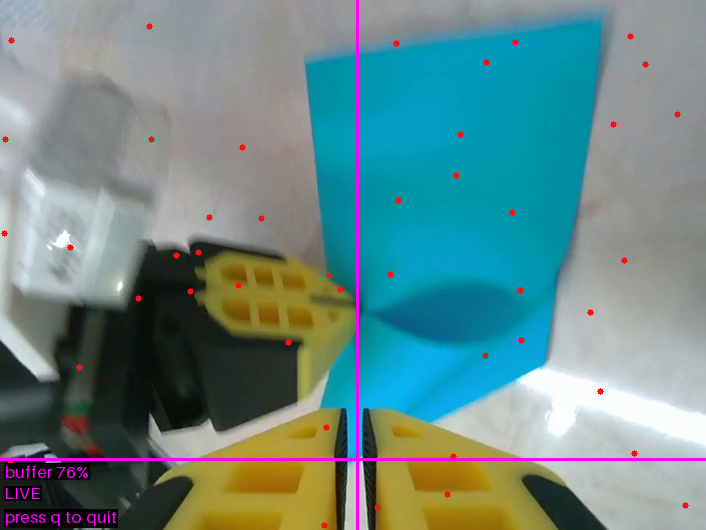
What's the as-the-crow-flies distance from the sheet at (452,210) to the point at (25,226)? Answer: about 11.7 centimetres
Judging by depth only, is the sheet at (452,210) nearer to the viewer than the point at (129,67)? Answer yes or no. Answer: yes
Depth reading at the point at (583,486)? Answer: about 13.2 centimetres
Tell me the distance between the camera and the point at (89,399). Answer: about 11.7 centimetres
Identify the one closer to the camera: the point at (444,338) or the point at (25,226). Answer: the point at (25,226)
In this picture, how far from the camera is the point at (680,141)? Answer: about 10.1 centimetres
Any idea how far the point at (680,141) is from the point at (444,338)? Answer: about 8.7 centimetres
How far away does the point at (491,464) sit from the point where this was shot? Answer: about 6.5 centimetres
